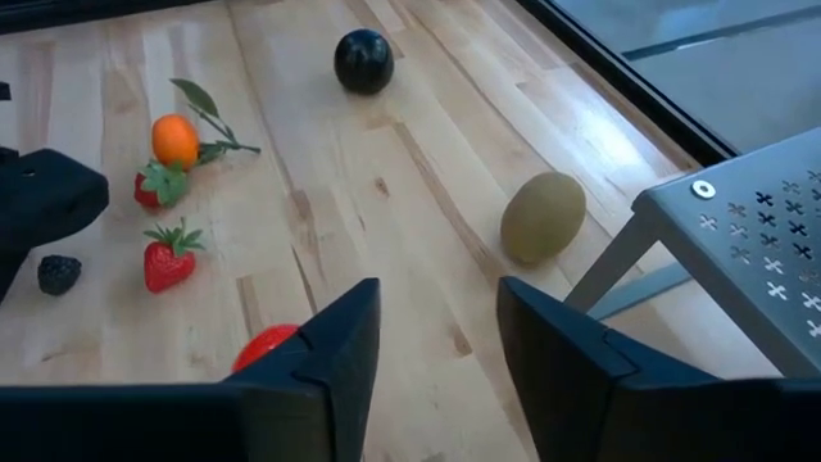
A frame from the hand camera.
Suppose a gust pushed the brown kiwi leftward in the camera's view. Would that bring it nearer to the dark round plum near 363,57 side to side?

Yes

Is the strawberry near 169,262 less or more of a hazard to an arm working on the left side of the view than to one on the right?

More

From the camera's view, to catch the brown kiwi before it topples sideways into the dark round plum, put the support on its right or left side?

Left

